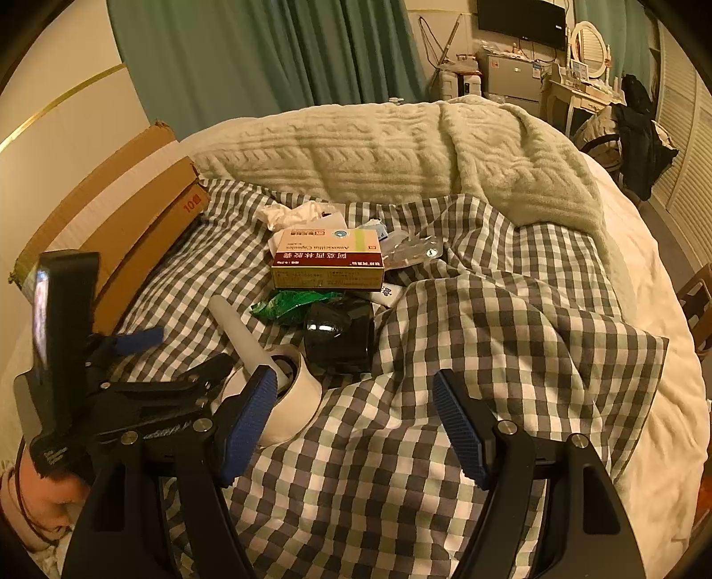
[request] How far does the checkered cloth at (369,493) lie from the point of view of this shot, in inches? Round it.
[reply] From the viewpoint of this photo, the checkered cloth at (369,493) is 5 inches away.
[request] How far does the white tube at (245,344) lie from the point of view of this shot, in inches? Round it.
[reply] From the viewpoint of this photo, the white tube at (245,344) is 9 inches away.
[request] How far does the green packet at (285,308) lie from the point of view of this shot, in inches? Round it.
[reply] From the viewpoint of this photo, the green packet at (285,308) is 10 inches away.
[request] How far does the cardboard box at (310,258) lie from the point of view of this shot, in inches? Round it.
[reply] From the viewpoint of this photo, the cardboard box at (310,258) is 10 inches away.
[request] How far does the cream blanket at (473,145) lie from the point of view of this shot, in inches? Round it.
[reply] From the viewpoint of this photo, the cream blanket at (473,145) is 11 inches away.
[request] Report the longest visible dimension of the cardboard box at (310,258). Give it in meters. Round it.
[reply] From one end to the other, the cardboard box at (310,258) is roughly 0.10 meters.
